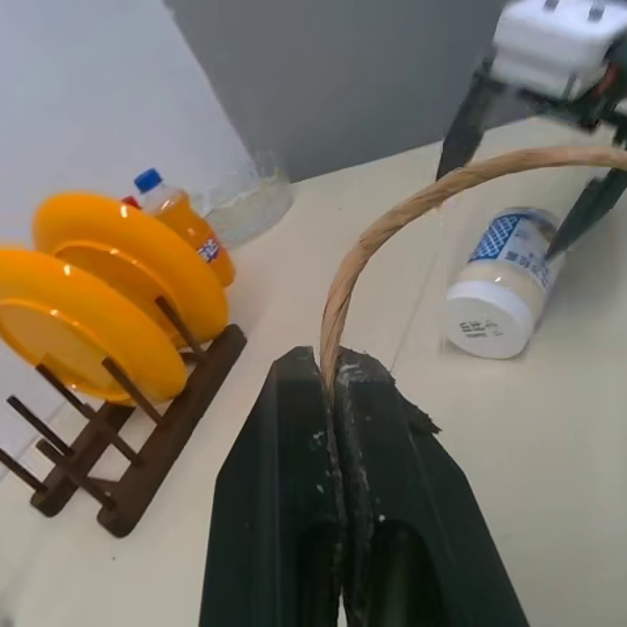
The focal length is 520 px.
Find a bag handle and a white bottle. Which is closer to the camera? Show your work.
Bag handle: at (486, 170), depth: about 8.5 cm
White bottle: at (498, 297), depth: about 30.1 cm
Compare the depths: 8.5 < 30.1
Closer to the camera: bag handle
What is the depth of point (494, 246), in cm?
32.5
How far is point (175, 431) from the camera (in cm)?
41.5
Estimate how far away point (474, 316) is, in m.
0.316
